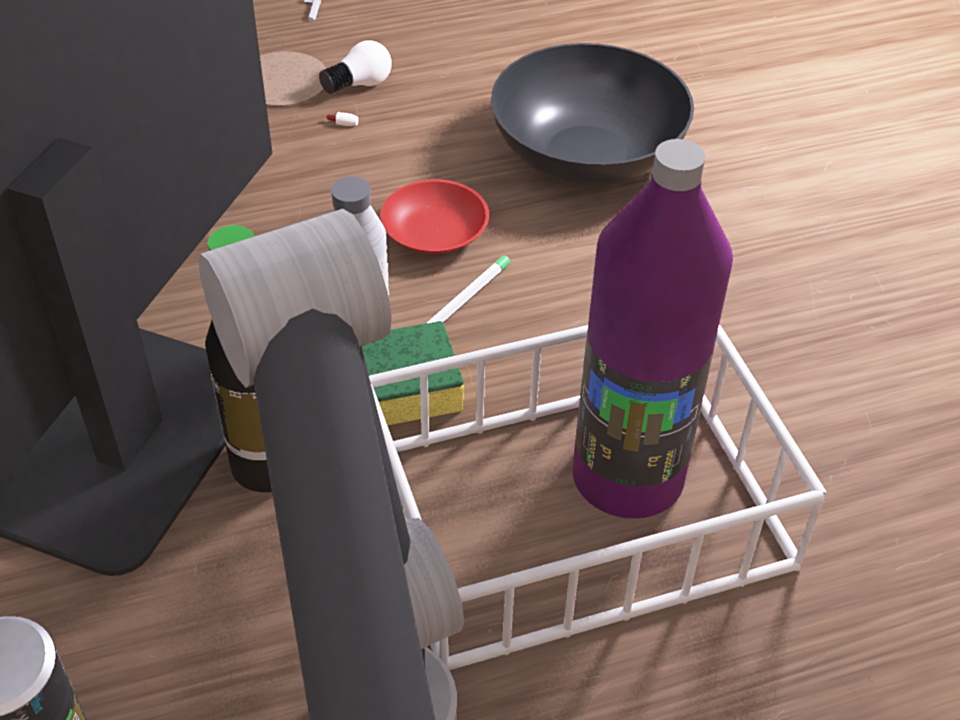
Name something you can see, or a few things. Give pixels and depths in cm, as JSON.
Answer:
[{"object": "bowl", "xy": [434, 216], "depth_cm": 119.5}, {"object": "pencil", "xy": [471, 289], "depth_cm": 112.2}]

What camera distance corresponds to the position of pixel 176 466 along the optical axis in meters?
0.984

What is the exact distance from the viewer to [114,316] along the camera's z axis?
90.1 centimetres

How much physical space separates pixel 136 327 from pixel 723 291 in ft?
1.385

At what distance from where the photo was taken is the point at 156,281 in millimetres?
997

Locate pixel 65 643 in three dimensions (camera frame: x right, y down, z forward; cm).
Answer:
(-28.8, 19.7, 89.0)

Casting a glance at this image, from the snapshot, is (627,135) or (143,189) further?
(627,135)

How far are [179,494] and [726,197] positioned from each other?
59.0cm

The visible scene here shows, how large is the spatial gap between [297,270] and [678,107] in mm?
707

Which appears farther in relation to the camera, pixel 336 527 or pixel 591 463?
pixel 591 463

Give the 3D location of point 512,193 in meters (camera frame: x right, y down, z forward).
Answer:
(0.031, -0.159, 1.226)

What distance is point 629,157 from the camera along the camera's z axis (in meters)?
1.259

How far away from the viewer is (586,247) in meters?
1.175

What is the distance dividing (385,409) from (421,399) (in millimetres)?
49

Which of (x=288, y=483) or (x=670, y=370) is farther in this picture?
(x=670, y=370)

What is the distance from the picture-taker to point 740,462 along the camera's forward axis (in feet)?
3.260

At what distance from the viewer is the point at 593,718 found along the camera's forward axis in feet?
2.813

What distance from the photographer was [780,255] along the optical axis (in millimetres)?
1172
